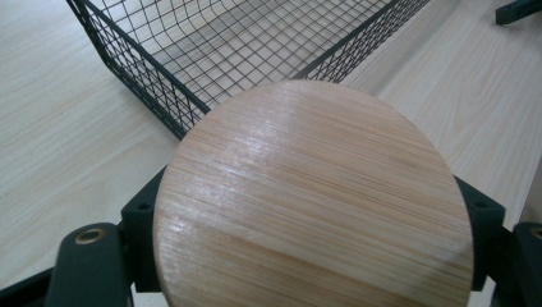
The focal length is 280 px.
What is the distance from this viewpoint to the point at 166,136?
0.21 meters

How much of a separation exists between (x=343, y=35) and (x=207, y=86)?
15.2 centimetres

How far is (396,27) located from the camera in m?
0.29

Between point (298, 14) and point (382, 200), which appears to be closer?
point (382, 200)

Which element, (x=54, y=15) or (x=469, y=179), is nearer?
(x=469, y=179)

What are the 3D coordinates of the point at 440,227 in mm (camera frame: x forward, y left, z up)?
(64, -39, -17)

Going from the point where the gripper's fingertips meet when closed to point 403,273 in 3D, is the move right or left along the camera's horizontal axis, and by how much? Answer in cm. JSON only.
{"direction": "right", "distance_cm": 1.9}

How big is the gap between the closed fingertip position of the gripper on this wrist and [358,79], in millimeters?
182

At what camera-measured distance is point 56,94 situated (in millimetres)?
217

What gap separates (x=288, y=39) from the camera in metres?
0.27

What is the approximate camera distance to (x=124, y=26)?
254mm

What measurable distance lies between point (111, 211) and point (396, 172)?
0.18 meters

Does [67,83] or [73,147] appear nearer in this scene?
[73,147]

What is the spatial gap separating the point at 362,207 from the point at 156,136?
18.5cm

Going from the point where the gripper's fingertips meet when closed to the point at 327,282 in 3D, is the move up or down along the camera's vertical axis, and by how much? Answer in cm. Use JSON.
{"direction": "down", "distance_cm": 2.0}

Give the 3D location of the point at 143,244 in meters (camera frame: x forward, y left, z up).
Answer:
(0.071, 0.033, -0.024)

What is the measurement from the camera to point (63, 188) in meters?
0.19

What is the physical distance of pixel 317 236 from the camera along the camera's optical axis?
0.06 meters

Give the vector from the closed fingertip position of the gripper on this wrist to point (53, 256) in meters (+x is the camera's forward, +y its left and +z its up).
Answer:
(0.055, 0.143, -0.055)

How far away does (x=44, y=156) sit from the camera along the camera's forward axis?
0.19 meters

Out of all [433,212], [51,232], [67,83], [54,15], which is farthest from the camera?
[54,15]

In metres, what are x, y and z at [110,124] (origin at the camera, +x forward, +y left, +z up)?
(0.211, 0.123, 0.022)

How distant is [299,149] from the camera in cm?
7.0

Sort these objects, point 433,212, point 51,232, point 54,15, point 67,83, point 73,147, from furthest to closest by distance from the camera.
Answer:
1. point 54,15
2. point 67,83
3. point 73,147
4. point 51,232
5. point 433,212

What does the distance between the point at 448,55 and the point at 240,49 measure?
21.8 cm

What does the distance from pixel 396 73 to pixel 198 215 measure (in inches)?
10.52

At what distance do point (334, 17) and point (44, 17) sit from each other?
0.913 feet
